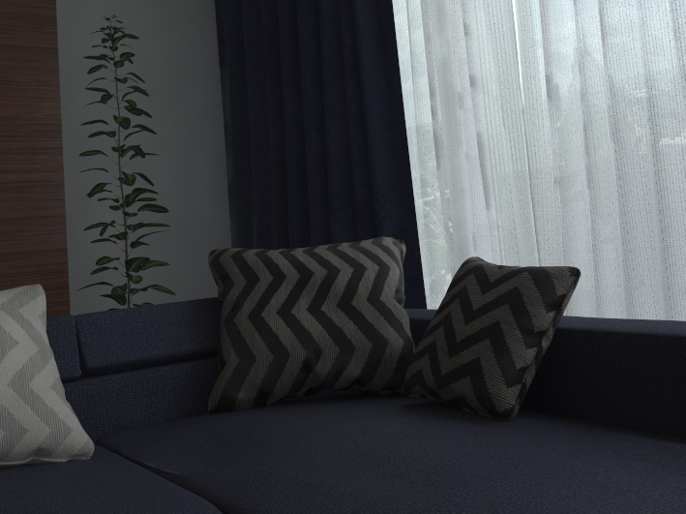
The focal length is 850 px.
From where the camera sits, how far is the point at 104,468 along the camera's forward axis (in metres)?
1.90

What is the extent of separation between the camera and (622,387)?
189 cm

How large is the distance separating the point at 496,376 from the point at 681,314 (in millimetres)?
850

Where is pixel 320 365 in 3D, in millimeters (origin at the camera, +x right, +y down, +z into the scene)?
(-58, 282, 2326)

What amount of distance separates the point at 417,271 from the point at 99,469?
1.79 meters

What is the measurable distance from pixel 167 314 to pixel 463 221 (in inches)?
50.2

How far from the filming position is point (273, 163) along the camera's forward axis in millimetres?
4227

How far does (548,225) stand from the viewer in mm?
2897

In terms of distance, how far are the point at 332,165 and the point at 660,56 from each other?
1648mm

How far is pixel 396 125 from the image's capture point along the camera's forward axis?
11.3ft

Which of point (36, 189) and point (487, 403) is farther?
point (36, 189)

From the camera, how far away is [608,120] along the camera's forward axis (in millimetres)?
2672

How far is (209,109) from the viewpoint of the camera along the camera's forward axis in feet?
15.3

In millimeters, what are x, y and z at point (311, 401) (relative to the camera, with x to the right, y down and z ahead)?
(-85, 385, 2394)

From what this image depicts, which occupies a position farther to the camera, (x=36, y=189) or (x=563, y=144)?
(x=36, y=189)

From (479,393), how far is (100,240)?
2439mm

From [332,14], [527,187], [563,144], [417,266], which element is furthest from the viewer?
[332,14]

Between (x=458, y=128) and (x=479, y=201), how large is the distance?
31 centimetres

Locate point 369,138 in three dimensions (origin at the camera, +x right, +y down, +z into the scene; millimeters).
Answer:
(109, -490, 3534)

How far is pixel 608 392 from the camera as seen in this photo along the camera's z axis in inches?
75.6

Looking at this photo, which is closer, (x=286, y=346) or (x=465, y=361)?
(x=465, y=361)

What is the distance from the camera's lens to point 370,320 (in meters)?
2.36

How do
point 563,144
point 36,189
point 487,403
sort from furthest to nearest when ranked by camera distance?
point 36,189 → point 563,144 → point 487,403
